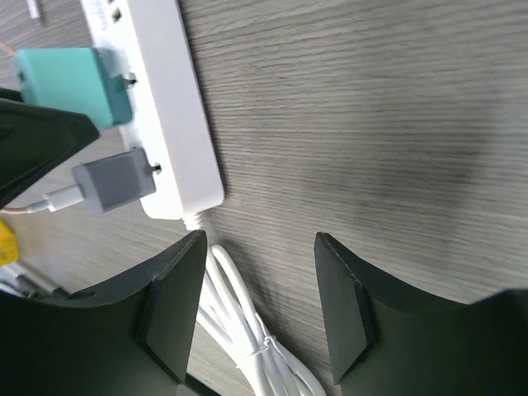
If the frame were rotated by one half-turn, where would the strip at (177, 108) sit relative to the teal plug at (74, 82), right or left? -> left
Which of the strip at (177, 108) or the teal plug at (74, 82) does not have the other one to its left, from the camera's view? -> the teal plug
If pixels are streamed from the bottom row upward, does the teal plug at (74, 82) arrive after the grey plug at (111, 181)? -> yes
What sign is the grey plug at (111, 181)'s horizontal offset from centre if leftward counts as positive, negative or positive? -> positive
